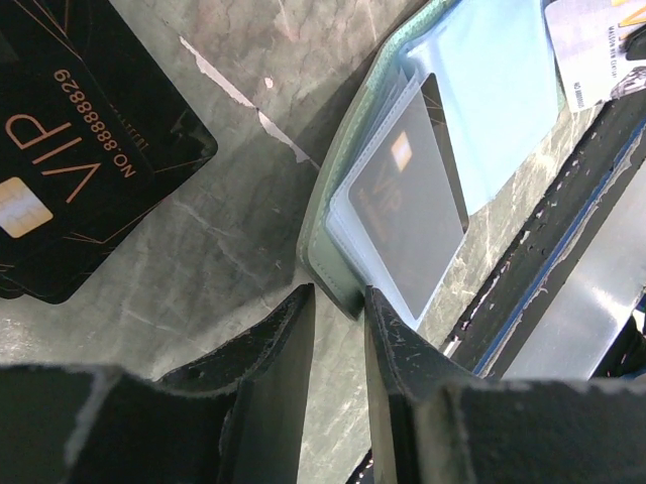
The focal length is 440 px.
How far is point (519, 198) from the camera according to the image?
0.244 metres

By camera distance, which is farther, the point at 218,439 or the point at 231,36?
the point at 231,36

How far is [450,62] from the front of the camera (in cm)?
14.4

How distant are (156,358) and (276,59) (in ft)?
0.313

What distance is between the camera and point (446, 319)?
0.829 ft

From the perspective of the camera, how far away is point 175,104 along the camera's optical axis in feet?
0.337

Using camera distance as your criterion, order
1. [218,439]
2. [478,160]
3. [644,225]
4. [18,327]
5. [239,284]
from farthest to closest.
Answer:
1. [644,225]
2. [478,160]
3. [239,284]
4. [18,327]
5. [218,439]

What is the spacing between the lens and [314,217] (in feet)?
0.417

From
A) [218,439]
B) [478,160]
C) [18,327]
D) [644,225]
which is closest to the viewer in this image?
[218,439]

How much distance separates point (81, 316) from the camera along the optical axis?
0.387ft

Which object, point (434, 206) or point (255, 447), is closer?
point (255, 447)

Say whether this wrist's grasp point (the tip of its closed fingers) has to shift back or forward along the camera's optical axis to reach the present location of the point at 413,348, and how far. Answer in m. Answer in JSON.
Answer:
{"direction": "back", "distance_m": 0.059}

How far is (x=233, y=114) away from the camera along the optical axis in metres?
0.120

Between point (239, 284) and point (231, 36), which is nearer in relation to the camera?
point (231, 36)

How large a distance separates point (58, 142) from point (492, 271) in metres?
0.241

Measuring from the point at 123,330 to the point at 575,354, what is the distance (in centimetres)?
55.0

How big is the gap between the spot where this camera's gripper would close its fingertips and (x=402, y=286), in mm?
29

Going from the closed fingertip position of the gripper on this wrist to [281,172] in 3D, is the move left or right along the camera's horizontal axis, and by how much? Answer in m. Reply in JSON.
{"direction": "left", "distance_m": 0.019}

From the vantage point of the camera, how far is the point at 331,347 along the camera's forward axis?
0.633 ft

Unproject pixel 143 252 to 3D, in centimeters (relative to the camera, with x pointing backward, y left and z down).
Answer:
(-12.1, 4.8, 0.3)

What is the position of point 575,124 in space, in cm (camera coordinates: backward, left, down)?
(-25.1, -15.3, -7.1)

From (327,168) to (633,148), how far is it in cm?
31.1

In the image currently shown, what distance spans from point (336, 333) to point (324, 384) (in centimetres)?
2.9

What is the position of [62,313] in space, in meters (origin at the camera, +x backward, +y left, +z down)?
(-0.115, 0.066, 0.018)

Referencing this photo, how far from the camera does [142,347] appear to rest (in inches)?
5.25

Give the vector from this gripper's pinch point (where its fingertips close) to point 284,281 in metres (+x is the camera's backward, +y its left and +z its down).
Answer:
(-0.008, 0.019, -0.004)
